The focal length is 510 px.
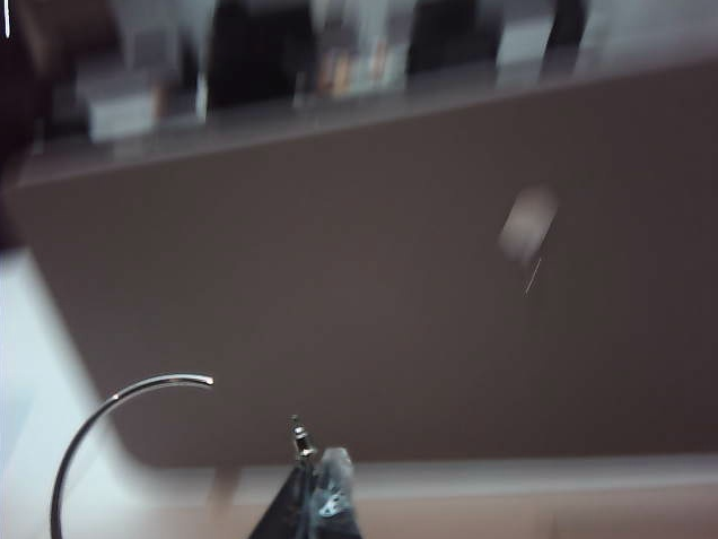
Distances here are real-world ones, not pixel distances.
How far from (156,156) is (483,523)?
1.340ft

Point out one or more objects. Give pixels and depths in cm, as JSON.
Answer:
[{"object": "earring", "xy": [84, 427], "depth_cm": 69.0}]

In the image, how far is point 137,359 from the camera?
1.495 feet

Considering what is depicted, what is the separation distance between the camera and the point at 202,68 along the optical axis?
8.239ft

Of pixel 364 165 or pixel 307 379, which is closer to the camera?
pixel 364 165

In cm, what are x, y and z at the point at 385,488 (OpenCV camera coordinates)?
(2.6, 21.7, 51.2)

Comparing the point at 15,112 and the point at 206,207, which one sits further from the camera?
the point at 15,112

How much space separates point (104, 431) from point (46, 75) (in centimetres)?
236.1

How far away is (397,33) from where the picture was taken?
2.69m

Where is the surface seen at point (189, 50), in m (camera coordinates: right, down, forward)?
(-0.817, -1.054, 2.491)

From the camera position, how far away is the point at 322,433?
1.535ft

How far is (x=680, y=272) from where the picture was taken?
0.36 meters

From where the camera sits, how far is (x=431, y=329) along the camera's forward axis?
0.41m

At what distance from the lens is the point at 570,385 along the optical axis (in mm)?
412

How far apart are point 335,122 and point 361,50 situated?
8.491 feet

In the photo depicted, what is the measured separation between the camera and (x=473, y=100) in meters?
0.33

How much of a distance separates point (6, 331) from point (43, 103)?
1.65 m

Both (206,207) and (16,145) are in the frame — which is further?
(16,145)
